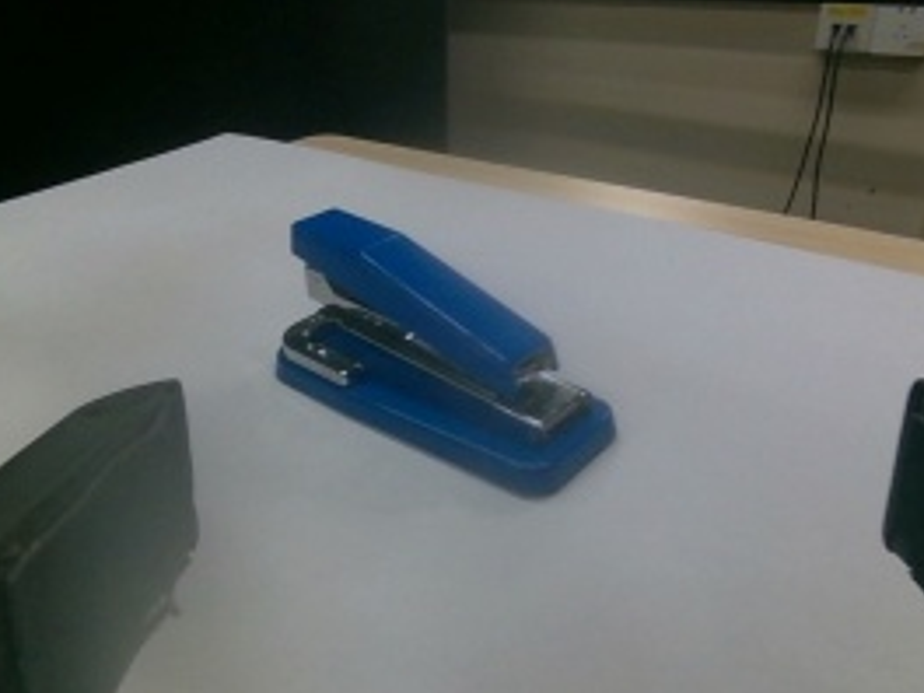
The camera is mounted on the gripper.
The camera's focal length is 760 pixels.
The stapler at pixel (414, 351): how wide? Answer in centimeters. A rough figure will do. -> It measures about 6 cm.
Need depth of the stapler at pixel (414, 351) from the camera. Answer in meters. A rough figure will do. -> The depth is 0.27 m.
